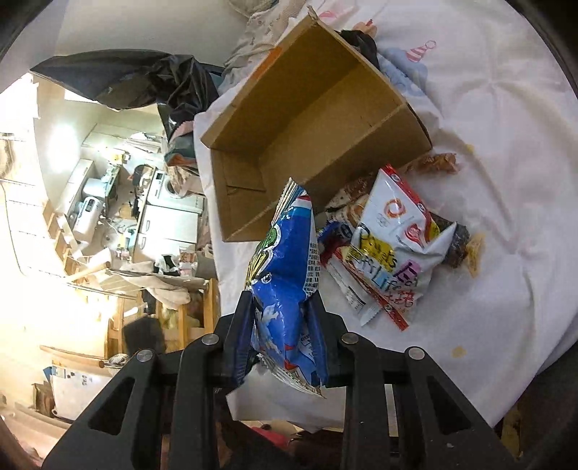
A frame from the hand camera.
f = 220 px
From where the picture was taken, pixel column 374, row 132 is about 145 mm away.
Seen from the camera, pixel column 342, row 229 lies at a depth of 236 mm.
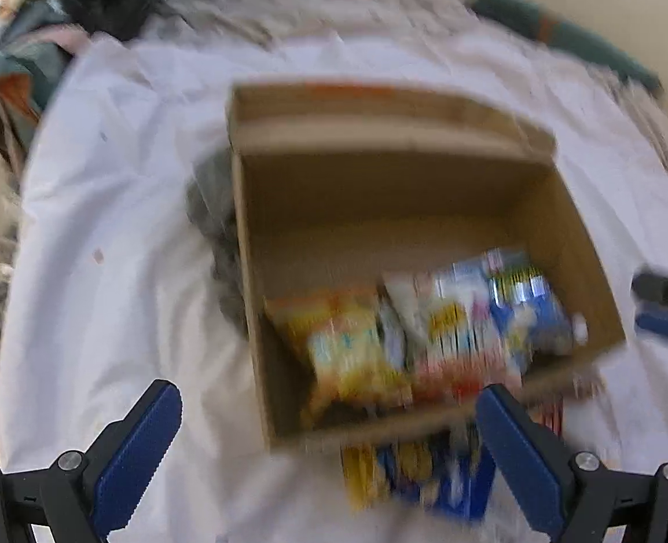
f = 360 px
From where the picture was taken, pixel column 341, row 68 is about 631 mm away.
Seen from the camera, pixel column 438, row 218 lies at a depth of 340 mm.
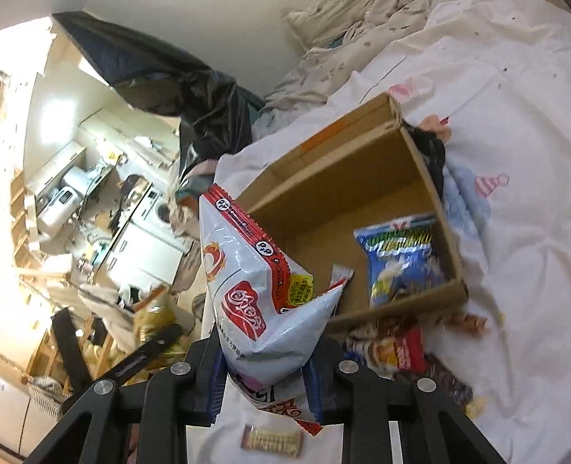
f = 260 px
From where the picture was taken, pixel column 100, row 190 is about 2760 mm away.
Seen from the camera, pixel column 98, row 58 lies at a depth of 859 mm.
